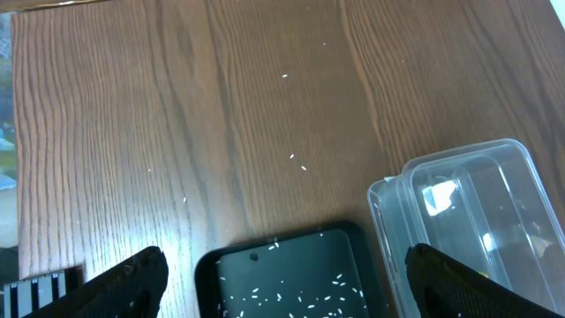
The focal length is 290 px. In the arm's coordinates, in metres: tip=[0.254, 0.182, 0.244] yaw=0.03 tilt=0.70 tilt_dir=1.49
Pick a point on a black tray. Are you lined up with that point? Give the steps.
Black tray: pixel (287, 268)
Where the gripper would land if lowered vertically: (261, 238)
Gap right in the picture ≈ 0.030 m
Gap up in the picture ≈ -0.032 m
Picture right, in the arm's axes = (cos(yaw), sin(yaw)) = (cos(0.03), sin(0.03)) = (1.000, 0.030)
Picture up, in the arm's axes = (-sin(yaw), cos(yaw)) = (-0.030, 1.000)
Move = gap right × picture right + gap up × picture up = 0.030 × (1.000, 0.030) + (-0.032) × (-0.030, 1.000) = (0.031, -0.031) m
Goal = tip + move = (0.254, 0.182) + (0.031, -0.031) = (0.285, 0.151) m
Distance to move = √(0.031² + (-0.031)²) = 0.044 m
Lined up (within 0.02 m)? 0.044 ≥ 0.02, so no
